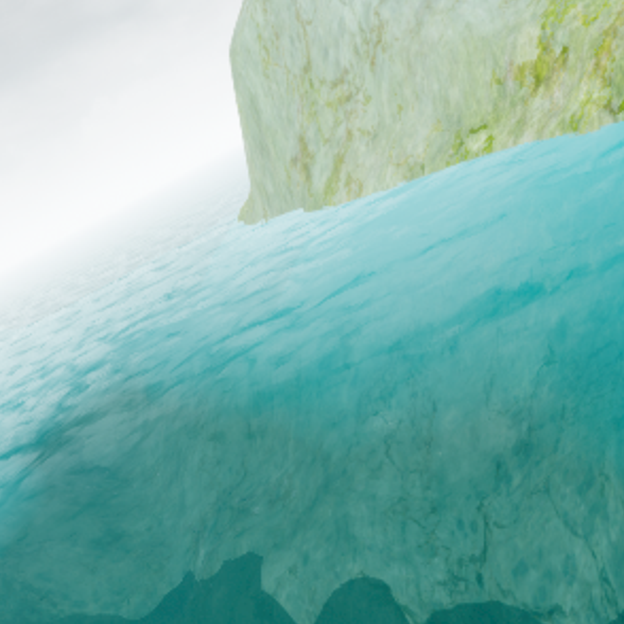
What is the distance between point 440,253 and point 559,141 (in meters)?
4.11

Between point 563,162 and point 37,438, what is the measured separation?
28758 mm

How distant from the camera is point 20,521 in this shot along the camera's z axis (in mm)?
25722

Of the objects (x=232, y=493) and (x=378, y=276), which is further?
(x=232, y=493)

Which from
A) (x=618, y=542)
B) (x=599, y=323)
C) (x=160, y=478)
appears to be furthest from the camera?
(x=160, y=478)

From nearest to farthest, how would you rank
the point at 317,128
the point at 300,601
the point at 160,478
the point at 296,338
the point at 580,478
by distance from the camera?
the point at 580,478 → the point at 300,601 → the point at 296,338 → the point at 317,128 → the point at 160,478

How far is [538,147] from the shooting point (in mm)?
16197

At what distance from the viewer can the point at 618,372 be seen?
11.5 meters

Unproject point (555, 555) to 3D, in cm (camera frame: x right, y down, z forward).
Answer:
(467, 468, 1206)

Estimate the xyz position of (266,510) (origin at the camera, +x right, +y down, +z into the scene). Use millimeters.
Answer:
(-1165, 5655, 19346)

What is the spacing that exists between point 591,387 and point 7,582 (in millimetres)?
19861

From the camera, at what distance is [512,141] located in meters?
17.2

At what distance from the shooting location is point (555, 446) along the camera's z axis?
12.7 meters

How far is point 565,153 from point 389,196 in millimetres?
6610

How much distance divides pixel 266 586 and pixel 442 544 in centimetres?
492

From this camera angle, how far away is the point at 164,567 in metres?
23.5

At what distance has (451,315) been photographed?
652 inches

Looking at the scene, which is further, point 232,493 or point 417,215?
point 232,493

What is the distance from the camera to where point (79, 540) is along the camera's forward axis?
25064 millimetres

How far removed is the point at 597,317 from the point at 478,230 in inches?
196

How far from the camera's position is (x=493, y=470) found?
14.1 metres

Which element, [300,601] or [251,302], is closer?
[300,601]

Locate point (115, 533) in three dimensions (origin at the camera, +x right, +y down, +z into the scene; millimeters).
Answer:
(-6785, 8075, 25587)
